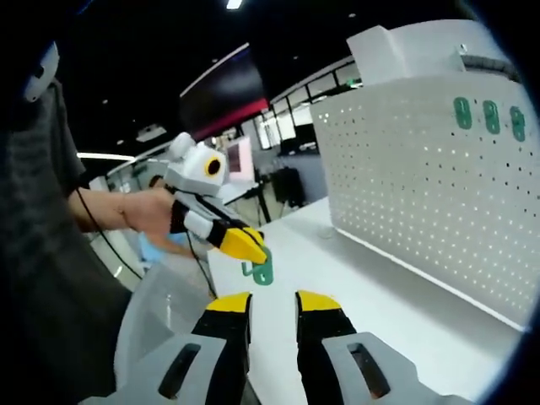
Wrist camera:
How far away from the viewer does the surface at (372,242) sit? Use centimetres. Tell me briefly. From where the picture was taken, the surface at (372,242) is about 39.6 centimetres away.
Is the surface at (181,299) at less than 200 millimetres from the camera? no
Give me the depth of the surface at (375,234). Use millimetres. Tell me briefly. Looking through the camera, the surface at (375,234) is about 377 millimetres away.
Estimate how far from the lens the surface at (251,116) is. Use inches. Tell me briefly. Relative to the camera, the surface at (251,116) sits at a depth of 26.0 inches.
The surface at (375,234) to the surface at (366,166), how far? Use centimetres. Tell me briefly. As the crow flies, the surface at (375,234) to the surface at (366,166) is 16.5 centimetres.
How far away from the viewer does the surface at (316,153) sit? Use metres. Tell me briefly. The surface at (316,153) has a depth from the camera of 2.375 metres.
